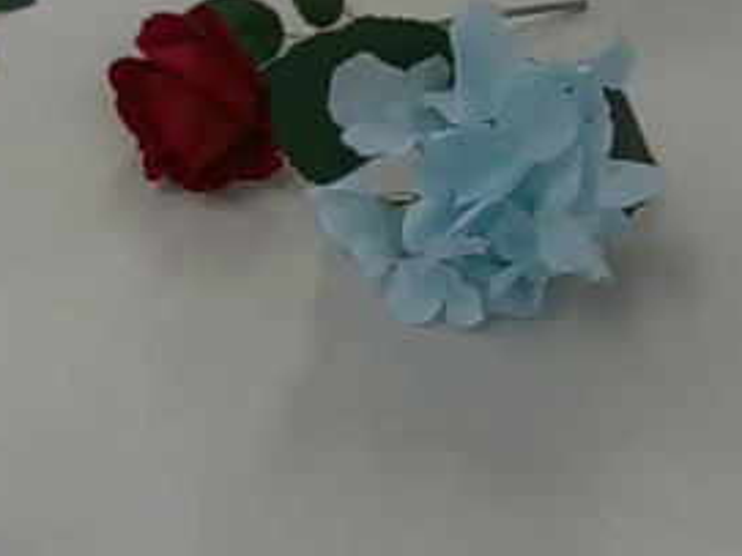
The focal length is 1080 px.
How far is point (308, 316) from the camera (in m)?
0.496
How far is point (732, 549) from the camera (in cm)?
44.7
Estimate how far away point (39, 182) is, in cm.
52.7
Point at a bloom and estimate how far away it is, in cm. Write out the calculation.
Position in the image: (193, 105)
Endpoints: (172, 13), (212, 190)
Size in the image = √((212 − 172)² + (190 − 13)²) = 181 px
Real size ≈ 8.7 cm
Depth = focal length × real size ÷ size in the image = 1080 × 8.7 ÷ 181 = 51.9 cm
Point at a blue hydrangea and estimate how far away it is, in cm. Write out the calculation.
Position in the image: (513, 176)
Endpoints: (315, 205), (613, 132)
Size in the image = √((613 − 315)² + (205 − 132)²) = 307 px
Real size ≈ 13.1 cm
Depth = focal length × real size ÷ size in the image = 1080 × 13.1 ÷ 307 = 46.1 cm
